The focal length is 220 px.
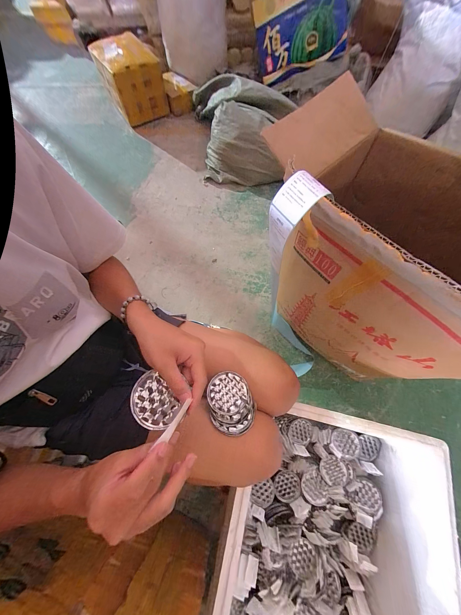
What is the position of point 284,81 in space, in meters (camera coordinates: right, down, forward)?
(0.266, -1.117, 1.070)

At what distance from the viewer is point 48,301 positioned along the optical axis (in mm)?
294

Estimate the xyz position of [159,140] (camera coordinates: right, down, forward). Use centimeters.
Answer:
(-43.3, -102.6, 133.0)

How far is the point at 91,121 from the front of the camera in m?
1.432

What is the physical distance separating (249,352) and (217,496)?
564mm

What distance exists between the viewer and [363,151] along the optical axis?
0.492 metres

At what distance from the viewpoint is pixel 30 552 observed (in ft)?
1.300

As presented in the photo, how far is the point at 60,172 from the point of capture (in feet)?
0.915

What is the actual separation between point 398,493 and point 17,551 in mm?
822

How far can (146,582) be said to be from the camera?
0.420 metres

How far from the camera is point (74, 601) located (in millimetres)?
356

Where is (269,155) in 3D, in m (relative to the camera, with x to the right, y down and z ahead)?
(0.189, -0.735, 1.046)

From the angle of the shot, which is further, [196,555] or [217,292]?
[217,292]

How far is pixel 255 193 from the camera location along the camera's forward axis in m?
1.156

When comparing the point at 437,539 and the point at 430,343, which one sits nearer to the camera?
the point at 430,343

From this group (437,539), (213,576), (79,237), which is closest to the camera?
(79,237)

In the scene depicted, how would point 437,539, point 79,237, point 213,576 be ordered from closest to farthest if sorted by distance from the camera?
point 79,237, point 437,539, point 213,576

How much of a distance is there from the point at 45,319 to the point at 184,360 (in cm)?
20.7

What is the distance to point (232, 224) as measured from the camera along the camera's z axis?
42.25 inches

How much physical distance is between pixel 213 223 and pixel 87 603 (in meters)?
1.167

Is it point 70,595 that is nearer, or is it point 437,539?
point 70,595

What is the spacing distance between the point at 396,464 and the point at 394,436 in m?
0.165

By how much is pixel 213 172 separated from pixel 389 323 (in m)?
1.144
